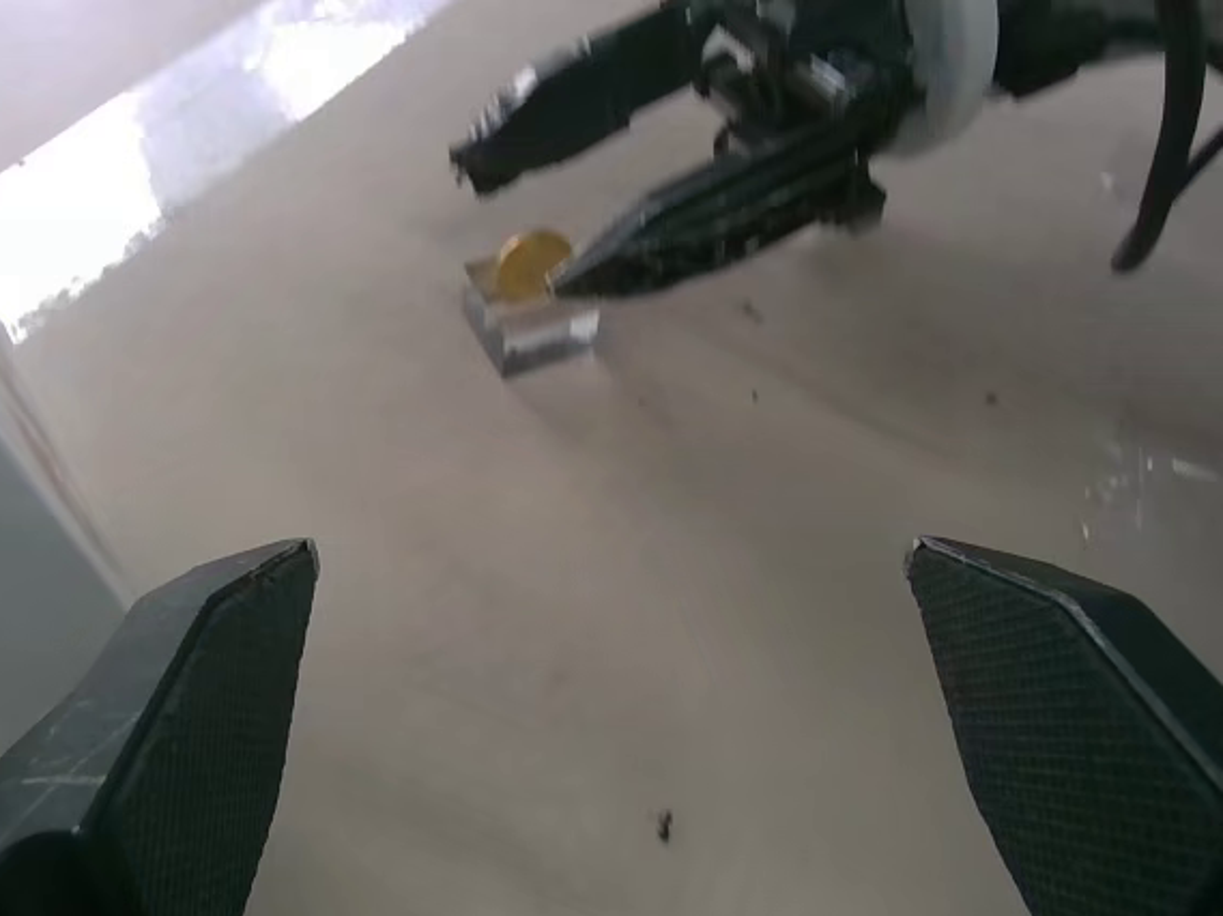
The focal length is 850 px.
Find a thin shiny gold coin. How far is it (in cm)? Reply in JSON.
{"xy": [538, 252], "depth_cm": 23.9}
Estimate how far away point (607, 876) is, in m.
0.160
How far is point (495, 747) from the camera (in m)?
0.173
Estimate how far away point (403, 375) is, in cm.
22.8
